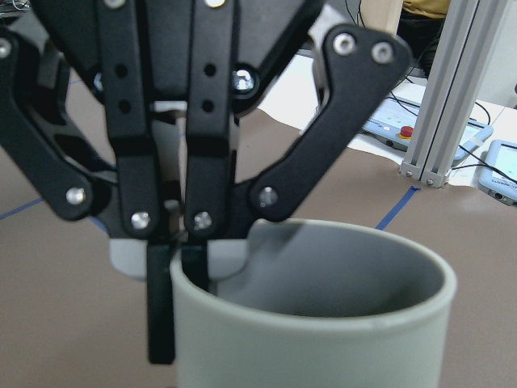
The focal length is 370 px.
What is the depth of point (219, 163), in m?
0.11
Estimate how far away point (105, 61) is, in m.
0.10
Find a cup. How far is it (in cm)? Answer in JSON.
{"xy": [329, 305], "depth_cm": 15.8}
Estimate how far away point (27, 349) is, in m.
0.35
